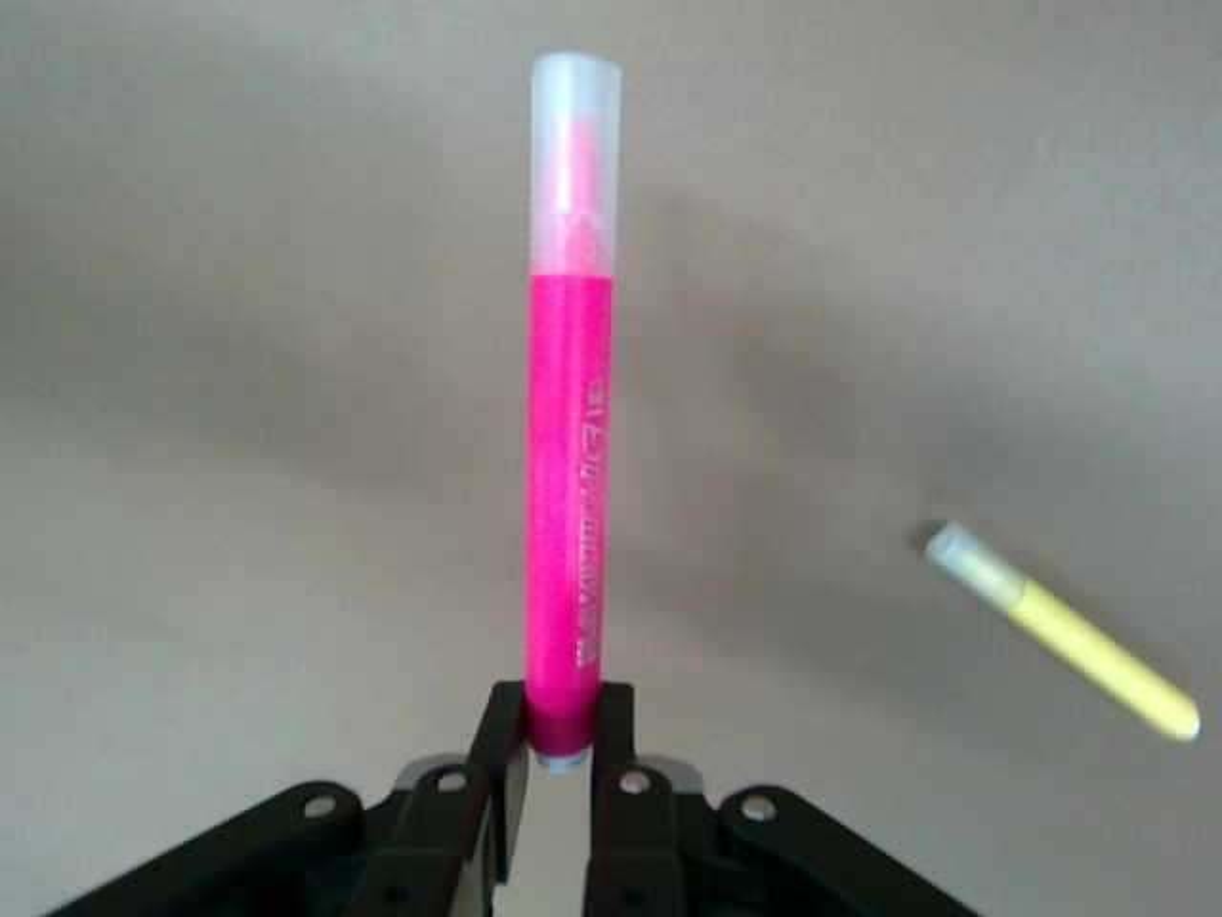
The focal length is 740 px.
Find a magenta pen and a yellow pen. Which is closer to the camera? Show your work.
Magenta pen: at (566, 411), depth: about 12.9 cm
Yellow pen: at (1064, 631), depth: about 27.4 cm
Depths: 12.9 < 27.4
Closer: magenta pen
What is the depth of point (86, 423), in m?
0.289
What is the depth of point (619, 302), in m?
0.253
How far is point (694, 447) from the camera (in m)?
0.270
